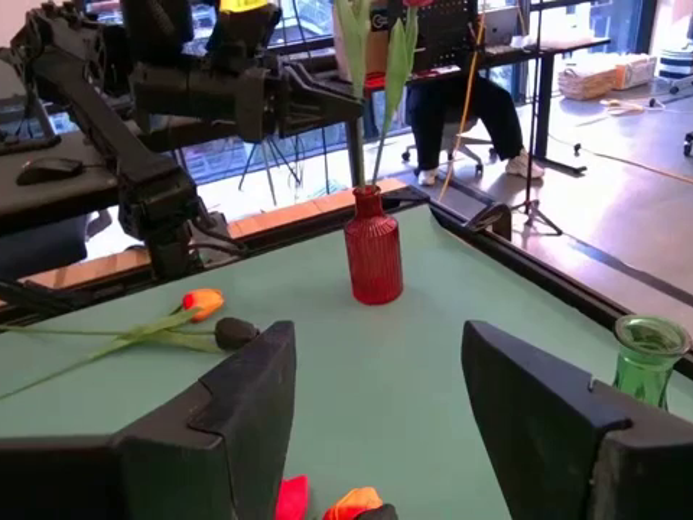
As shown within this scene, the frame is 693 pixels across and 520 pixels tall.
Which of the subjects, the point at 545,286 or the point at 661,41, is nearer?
the point at 545,286

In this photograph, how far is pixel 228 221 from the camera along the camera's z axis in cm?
77.1

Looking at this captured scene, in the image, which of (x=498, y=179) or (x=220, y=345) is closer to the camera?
(x=220, y=345)

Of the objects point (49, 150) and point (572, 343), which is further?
point (49, 150)

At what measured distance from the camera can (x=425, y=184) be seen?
311.0cm

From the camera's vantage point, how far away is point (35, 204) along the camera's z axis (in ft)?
2.711

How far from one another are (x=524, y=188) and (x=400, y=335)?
2.595m

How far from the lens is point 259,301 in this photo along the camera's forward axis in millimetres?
556

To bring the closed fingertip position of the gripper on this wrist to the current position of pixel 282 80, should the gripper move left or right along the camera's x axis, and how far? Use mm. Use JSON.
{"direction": "left", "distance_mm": 61}

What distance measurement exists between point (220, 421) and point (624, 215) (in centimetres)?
278.1

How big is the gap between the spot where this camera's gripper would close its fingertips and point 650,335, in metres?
0.213

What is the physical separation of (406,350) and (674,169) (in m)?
3.103

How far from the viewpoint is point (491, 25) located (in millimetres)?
2497

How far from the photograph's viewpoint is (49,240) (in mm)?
1126

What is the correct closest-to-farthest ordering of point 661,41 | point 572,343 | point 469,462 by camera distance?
point 469,462 < point 572,343 < point 661,41

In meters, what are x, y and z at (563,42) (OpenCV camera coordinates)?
(1.196, -1.197, 2.558)

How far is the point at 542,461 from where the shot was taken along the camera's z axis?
0.073 meters

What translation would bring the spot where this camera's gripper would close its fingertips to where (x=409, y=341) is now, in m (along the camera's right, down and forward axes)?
(0.052, 0.062, 0.354)

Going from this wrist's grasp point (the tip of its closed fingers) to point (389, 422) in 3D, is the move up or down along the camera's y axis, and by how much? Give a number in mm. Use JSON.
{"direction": "down", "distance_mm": 114}

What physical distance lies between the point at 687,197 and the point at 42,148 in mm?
2913

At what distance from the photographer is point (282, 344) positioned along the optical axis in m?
0.088

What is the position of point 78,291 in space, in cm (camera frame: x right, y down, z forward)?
(-34.9, 4.0, 60.4)

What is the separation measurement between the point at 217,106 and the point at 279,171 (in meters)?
3.127

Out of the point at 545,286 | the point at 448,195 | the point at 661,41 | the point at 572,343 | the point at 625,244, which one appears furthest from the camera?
the point at 661,41

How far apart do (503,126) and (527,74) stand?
995 mm

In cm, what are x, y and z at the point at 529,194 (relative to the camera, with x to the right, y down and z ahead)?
(103.1, -37.1, 263.9)

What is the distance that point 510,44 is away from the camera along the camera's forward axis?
2568mm
